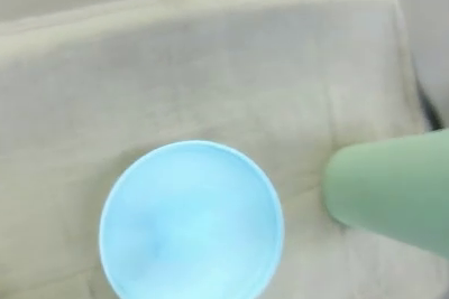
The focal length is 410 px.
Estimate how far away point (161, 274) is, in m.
0.265
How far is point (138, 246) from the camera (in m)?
0.263
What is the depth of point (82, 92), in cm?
26.5
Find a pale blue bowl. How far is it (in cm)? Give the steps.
Position in the image: (191, 232)
Opposite edges: (99, 234), (283, 234)
Size in pixels = 283 - 99 = 184 px
Physical size ≈ 12.1 cm
Depth = focal length · physical size / size in pixels = 410 · 12.1 / 184 = 27.0 cm
